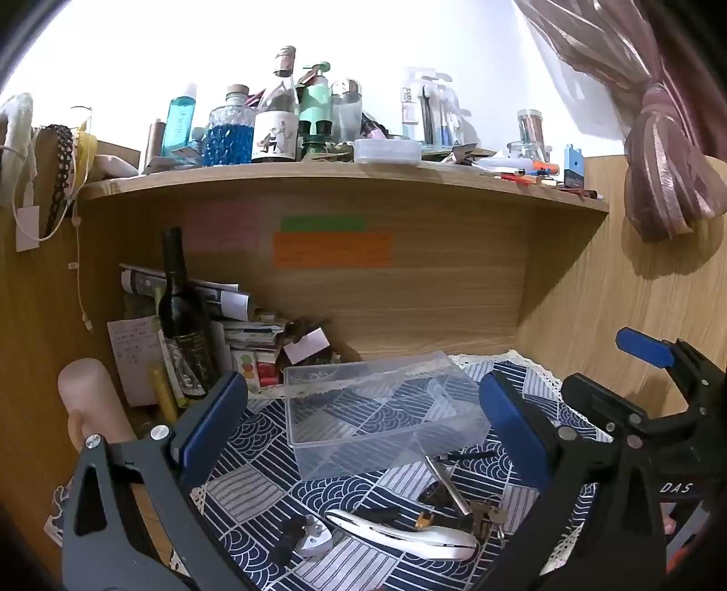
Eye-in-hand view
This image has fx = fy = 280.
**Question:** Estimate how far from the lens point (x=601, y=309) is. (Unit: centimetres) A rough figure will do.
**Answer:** approximately 34 centimetres

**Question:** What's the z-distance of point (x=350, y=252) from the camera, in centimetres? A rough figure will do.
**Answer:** approximately 49 centimetres

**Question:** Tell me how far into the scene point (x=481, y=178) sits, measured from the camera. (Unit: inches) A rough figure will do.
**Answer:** approximately 11 inches

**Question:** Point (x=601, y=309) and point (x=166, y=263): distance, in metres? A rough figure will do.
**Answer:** approximately 0.64 metres

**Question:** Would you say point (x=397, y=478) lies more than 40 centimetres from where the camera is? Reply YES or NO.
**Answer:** NO

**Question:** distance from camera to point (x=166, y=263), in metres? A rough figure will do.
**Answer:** approximately 0.28 metres

